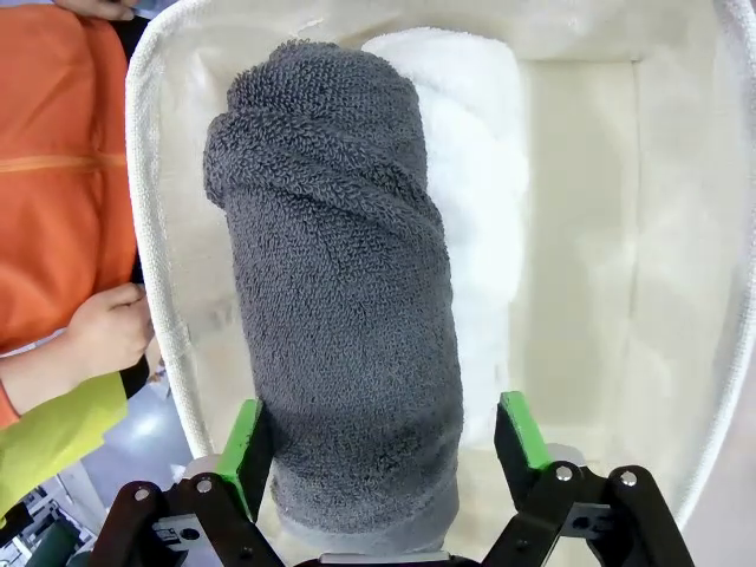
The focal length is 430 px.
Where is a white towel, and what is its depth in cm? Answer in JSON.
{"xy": [463, 73], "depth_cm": 15.4}
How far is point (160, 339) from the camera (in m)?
0.177
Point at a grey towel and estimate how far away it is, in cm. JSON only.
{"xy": [315, 148], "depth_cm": 11.0}
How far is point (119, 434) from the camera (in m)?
1.943
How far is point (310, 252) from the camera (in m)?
0.113
